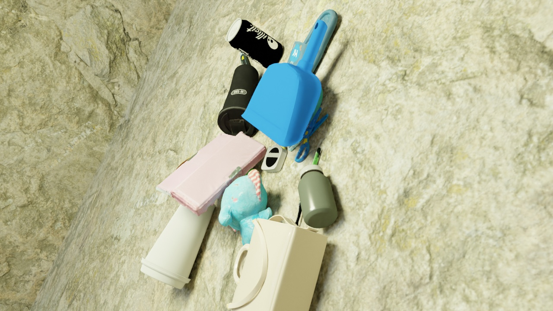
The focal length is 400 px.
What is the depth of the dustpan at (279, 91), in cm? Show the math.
Edges: (324, 22), (266, 135)
True size across the line of sight ≈ 27.1 cm
Apparent size = √((324 - 266)² + (135 - 22)²) = 127 px
Depth = focal length × true size / apparent size = 400 × 27.1 / 127 = 85.4 cm
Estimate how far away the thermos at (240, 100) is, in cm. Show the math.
Edges: (238, 66), (236, 134)
True size across the line of sight ≈ 18.7 cm
Apparent size = √((238 - 236)² + (134 - 66)²) = 68 px
Depth = focal length × true size / apparent size = 400 × 18.7 / 68 = 110.0 cm
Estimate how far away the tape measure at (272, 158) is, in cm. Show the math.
Edges: (277, 144), (267, 172)
True size across the line of sight ≈ 6.7 cm
Apparent size = √((277 - 267)² + (172 - 144)²) = 30 px
Depth = focal length × true size / apparent size = 400 × 6.7 / 30 = 89.3 cm
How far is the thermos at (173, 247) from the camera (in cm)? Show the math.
Edges: (186, 207), (161, 281)
True size across the line of sight ≈ 20.1 cm
Apparent size = √((186 - 161)² + (281 - 207)²) = 78 px
Depth = focal length × true size / apparent size = 400 × 20.1 / 78 = 103.1 cm
